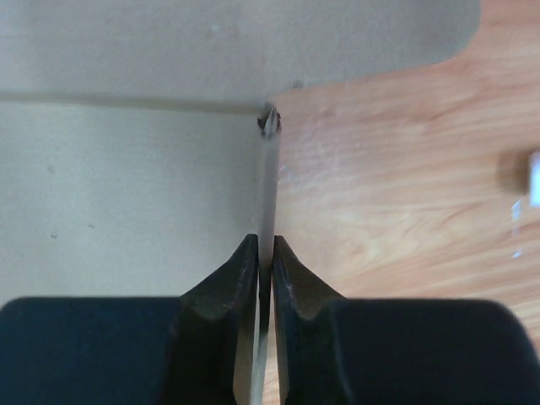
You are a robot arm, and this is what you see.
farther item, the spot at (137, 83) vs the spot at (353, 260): The spot at (353, 260).
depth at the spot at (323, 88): 190 mm.
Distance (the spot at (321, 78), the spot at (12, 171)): 181 mm.
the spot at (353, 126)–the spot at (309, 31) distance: 59 mm.
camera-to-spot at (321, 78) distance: 188 mm.
